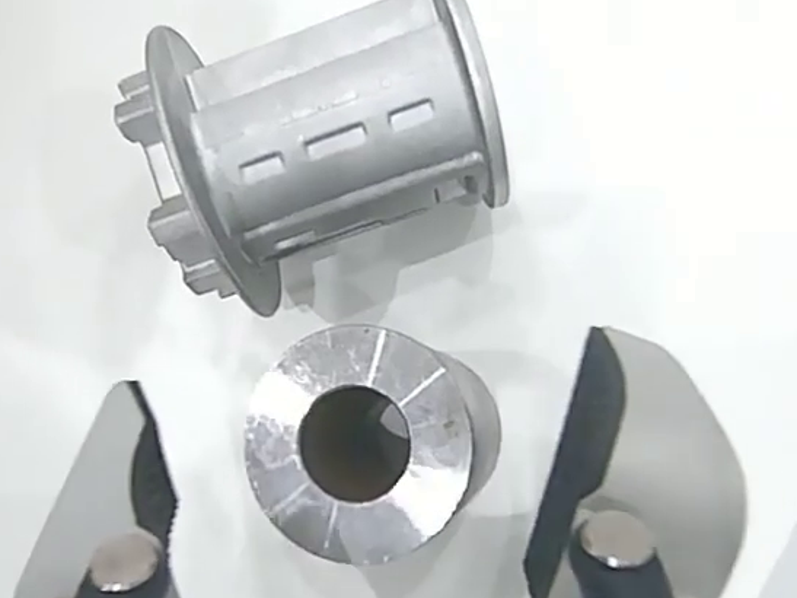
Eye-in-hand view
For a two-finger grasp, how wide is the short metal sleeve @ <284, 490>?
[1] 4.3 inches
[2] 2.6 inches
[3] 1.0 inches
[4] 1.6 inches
4
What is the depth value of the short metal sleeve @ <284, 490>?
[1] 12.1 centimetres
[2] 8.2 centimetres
1
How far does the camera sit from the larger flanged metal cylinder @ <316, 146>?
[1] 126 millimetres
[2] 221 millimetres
1
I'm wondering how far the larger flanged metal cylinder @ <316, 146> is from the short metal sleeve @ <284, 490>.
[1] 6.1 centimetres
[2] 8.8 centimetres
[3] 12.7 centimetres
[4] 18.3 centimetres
1
